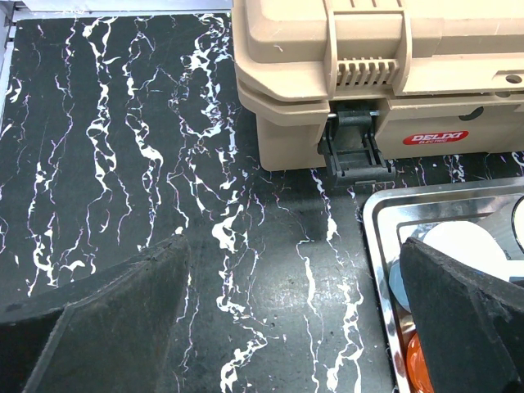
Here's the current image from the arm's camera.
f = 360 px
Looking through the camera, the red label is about 40 cm away.
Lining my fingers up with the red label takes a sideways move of 17 cm right.
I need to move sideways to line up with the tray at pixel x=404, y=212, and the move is 13 cm right.
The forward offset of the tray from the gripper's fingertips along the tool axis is 19 cm.
